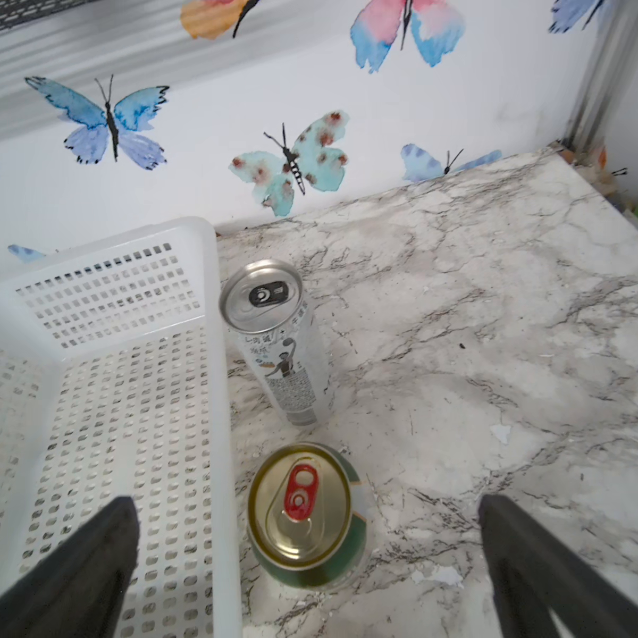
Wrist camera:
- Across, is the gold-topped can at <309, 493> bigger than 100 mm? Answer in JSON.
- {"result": false}
